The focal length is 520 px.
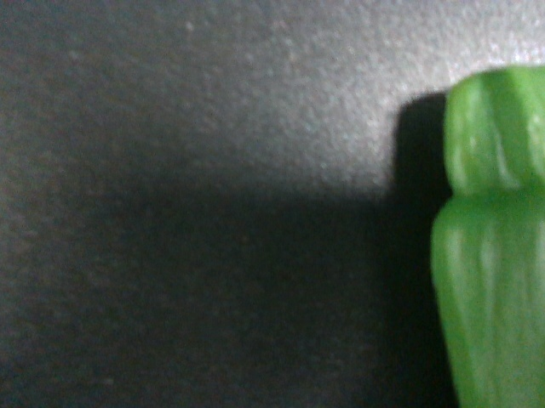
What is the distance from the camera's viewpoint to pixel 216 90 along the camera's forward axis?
0.073 m

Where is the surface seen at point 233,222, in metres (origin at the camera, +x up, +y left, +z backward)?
(-0.002, 0.006, -0.073)

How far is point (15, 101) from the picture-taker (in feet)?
0.242

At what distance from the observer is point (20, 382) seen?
73 millimetres

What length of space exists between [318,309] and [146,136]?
0.035 m

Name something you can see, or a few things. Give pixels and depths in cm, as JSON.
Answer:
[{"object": "ribbed green vegetable", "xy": [493, 255], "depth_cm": 5.8}, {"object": "dark pan floor", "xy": [214, 170], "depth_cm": 7.3}]

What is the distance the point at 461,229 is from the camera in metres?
0.060

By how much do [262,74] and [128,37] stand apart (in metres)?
0.020

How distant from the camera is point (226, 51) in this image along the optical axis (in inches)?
2.89

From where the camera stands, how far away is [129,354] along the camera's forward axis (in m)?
0.073

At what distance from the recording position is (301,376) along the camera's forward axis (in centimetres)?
7.3

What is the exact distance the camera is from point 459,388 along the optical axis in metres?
0.063

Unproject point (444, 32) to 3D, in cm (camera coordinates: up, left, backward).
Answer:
(2.4, -2.4, -7.3)

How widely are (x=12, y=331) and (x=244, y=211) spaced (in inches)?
1.45
